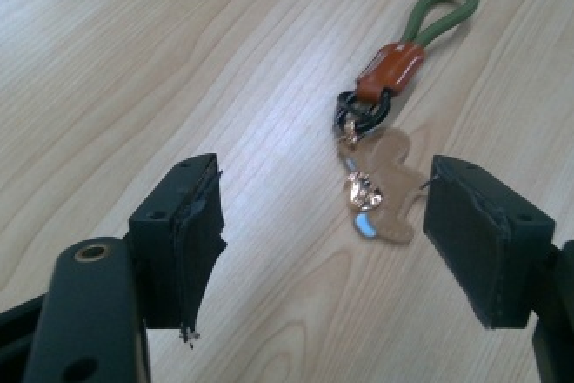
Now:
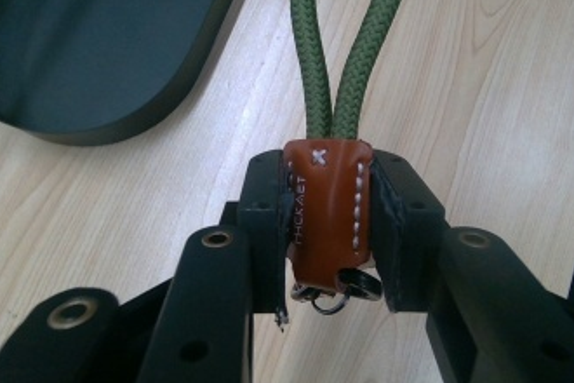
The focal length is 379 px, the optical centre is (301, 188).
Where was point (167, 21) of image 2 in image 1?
out of view
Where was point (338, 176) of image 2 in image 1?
moved
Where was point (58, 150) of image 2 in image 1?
out of view
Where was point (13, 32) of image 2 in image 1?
out of view
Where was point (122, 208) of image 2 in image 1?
[115, 7]
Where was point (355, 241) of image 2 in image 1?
moved
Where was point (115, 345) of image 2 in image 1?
on the gripper
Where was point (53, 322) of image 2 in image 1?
on the gripper
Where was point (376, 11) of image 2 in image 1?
moved
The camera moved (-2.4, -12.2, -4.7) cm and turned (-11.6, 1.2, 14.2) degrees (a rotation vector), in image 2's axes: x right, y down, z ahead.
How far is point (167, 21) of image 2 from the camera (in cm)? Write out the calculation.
Match in image 1: out of view, so can't triangulate
Estimated depth ≈ 24.9 cm
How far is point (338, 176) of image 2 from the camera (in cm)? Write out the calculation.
Match in image 1: it moved, so can't triangulate
Estimated depth ≈ 9.5 cm
